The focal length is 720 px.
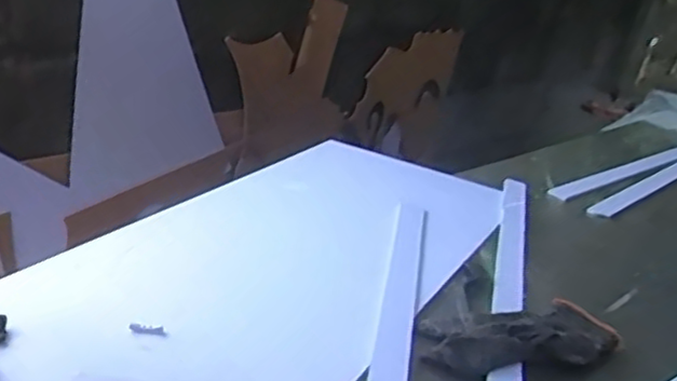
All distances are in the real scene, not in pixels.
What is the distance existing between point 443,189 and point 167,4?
25.35 inches

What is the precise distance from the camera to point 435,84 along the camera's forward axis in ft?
6.104

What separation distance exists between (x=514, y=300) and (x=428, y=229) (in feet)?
0.689

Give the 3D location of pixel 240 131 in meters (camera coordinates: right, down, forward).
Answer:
(-0.215, -0.128, 1.538)

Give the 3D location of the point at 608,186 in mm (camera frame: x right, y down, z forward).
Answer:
(395, -5, 1146)

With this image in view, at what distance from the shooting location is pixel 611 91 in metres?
2.249

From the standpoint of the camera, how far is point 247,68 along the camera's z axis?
4.926 feet

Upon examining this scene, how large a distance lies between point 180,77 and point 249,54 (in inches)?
8.65

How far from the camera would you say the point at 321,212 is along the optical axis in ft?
2.990

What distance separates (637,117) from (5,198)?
1238mm

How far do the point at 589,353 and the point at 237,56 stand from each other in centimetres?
105.2

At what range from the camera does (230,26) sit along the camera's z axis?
58.33 inches

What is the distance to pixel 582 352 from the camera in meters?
0.610

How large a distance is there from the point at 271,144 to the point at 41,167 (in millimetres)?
497

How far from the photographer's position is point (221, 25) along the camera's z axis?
1476mm

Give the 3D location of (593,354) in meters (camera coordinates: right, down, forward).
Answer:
(0.206, 0.136, 0.625)

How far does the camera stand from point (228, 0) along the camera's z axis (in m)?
1.471

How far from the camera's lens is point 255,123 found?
153.2 cm
